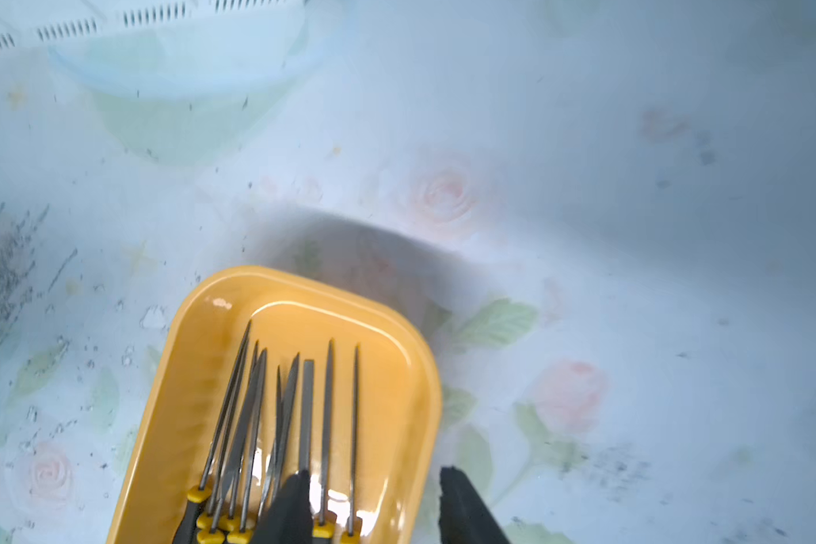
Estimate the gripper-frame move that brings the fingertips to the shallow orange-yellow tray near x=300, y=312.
Left by 50 mm, down by 70 mm, forward by 180 mm.

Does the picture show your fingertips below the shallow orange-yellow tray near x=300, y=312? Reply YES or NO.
YES.

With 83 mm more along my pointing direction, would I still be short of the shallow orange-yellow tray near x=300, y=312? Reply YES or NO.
YES.

